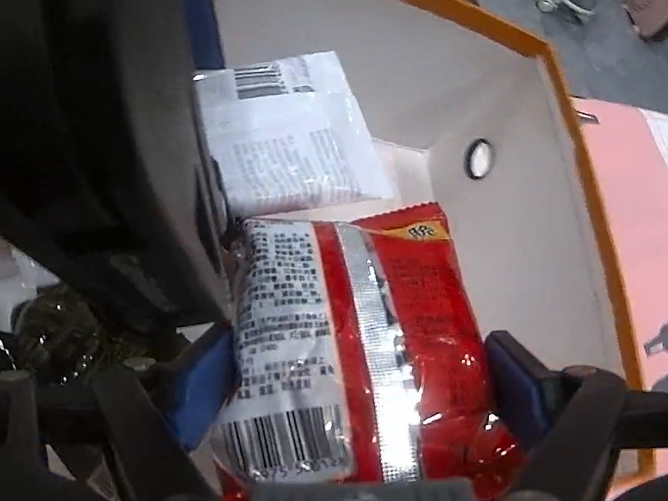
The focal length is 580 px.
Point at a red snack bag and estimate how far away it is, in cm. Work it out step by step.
Location: (360, 346)
Edge pixels: (235, 337), (483, 354)
Size in pixels = √((483 − 235)² + (354 − 337)²) = 249 px
Actual size ≈ 5.7 cm
Depth = focal length × actual size / size in pixels = 580 × 5.7 / 249 = 13.3 cm
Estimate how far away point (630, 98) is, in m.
1.552
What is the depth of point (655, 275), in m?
0.465
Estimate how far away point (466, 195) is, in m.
0.331
